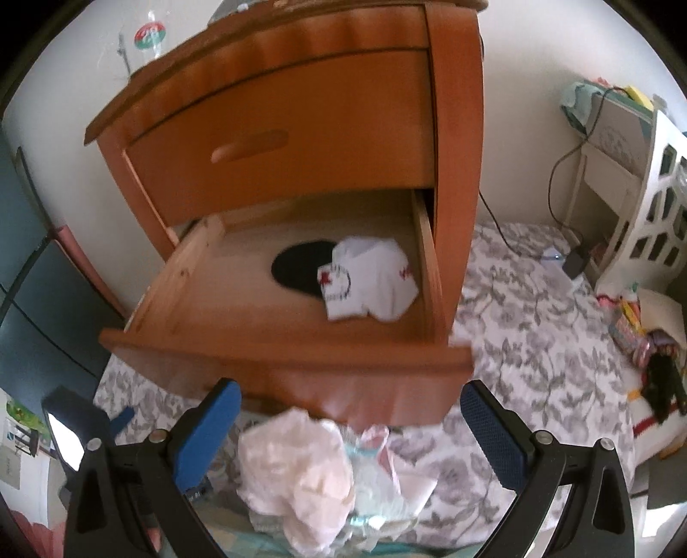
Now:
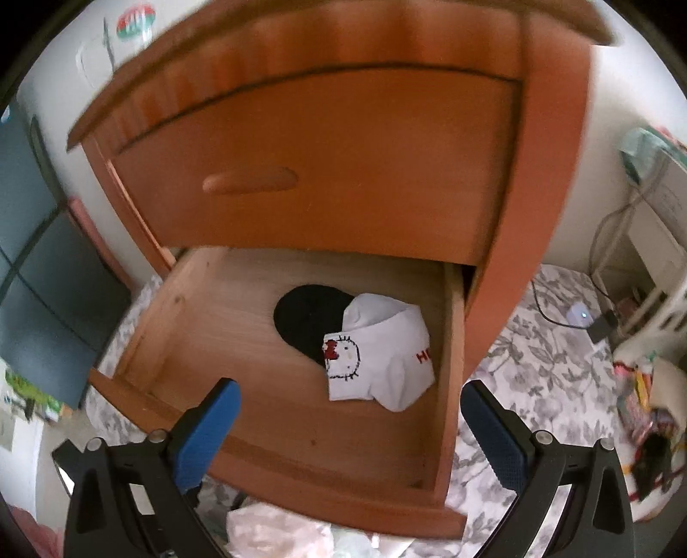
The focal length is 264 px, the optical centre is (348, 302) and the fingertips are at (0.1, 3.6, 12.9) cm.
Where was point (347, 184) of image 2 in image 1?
[325, 136]
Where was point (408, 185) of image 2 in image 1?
[368, 130]
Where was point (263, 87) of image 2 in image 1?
[262, 76]
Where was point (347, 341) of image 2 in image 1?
[337, 269]
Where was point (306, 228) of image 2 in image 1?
[295, 178]
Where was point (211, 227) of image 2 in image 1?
[216, 193]
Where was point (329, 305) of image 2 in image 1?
[318, 252]
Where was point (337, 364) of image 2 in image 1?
[331, 287]
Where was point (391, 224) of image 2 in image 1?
[360, 162]
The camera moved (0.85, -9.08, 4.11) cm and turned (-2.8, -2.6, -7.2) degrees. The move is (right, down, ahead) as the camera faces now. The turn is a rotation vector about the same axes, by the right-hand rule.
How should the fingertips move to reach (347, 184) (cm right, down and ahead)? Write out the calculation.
In image 1: (325, 136)
Lens distortion: too large to triangulate
Depth ≈ 17.3 cm
Right of the camera ≈ 0.0 cm
Down from the camera ≈ -8.3 cm
Offset = (right, down, depth) - fingertips = (0.0, -8.3, 17.3) - (0.1, 3.6, 12.9) = (-0.1, -11.9, 4.4) cm
Between the fingers? no
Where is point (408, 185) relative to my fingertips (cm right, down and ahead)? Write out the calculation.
In image 1: (368, 130)
Lens distortion: too large to triangulate
Depth ≈ 16.2 cm
Right of the camera ≈ 4.1 cm
Down from the camera ≈ -7.9 cm
Offset = (right, down, depth) - fingertips = (4.1, -7.9, 16.2) - (0.1, 3.6, 12.9) = (4.0, -11.5, 3.3) cm
Between the fingers? no
